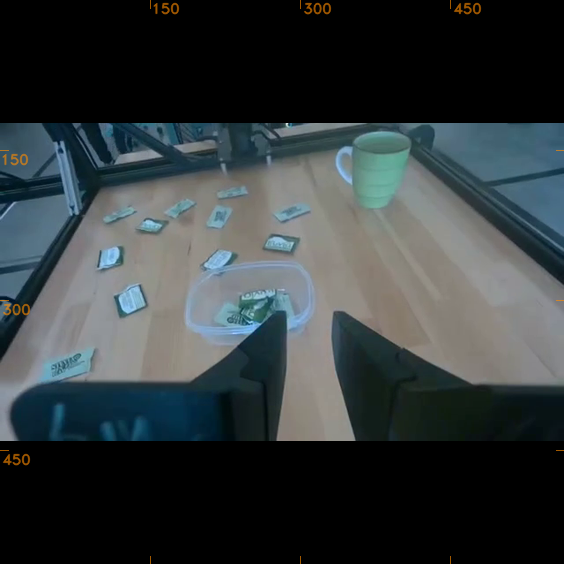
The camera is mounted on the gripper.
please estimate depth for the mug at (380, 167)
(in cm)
43.6 cm

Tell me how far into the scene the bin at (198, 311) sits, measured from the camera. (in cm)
35.1 cm

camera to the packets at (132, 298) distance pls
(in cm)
40.3 cm

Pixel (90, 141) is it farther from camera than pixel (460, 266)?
yep

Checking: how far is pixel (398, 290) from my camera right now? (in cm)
37.2 cm

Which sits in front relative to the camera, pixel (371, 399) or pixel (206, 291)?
pixel (371, 399)

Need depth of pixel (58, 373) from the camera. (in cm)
33.1 cm

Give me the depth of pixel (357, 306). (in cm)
36.0 cm

